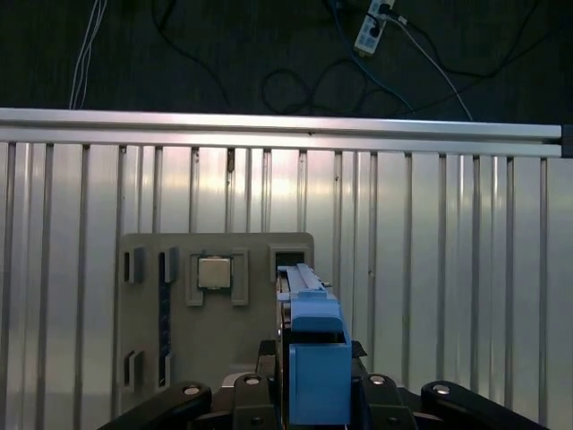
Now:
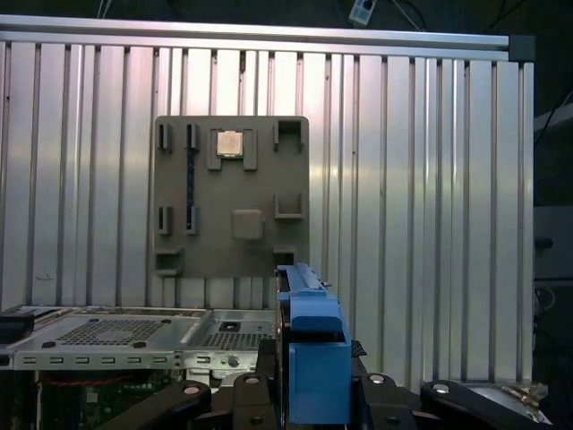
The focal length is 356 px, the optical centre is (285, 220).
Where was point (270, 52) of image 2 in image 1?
[265, 149]
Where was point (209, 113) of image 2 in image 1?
[189, 228]
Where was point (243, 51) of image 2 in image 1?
[231, 148]
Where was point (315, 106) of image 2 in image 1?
[322, 216]
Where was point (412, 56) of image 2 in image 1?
[442, 152]
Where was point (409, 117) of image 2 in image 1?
[439, 228]
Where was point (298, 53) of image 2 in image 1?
[300, 149]
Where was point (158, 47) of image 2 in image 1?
[124, 145]
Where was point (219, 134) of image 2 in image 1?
[201, 261]
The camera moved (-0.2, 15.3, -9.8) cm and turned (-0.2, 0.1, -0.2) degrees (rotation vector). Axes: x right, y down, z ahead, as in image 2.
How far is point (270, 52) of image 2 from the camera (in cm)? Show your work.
Match in image 1: (265, 149)
Lens distortion: small
Without the rotation = (265, 149) rotated by (0.2, -0.1, 0.2) degrees = (265, 148)
Disparity in y = 148 - 52 = 96 px
Pixels from centre = 148 - 220 = -72 px
Depth = (focal length * move down - pixels from centre * move ahead) / disparity = (356 * 15.3 - (-72) * (-9.8)) / 96 = (5446.8 - 705.6) / 96 = 4741.2 / 96 = 49.4 cm
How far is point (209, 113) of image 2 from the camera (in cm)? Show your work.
Match in image 1: (189, 228)
Lens distortion: small
Without the rotation = (189, 228) rotated by (0.2, -0.1, 0.2) degrees = (188, 226)
Disparity in y = 226 - 113 = 113 px
Pixels from centre = 226 - 220 = 6 px
Depth = (focal length * move down - pixels from centre * move ahead) / disparity = (356 * 15.3 - 6 * (-9.8)) / 113 = (5446.8 - (-58.8)) / 113 = 5505.6 / 113 = 48.7 cm
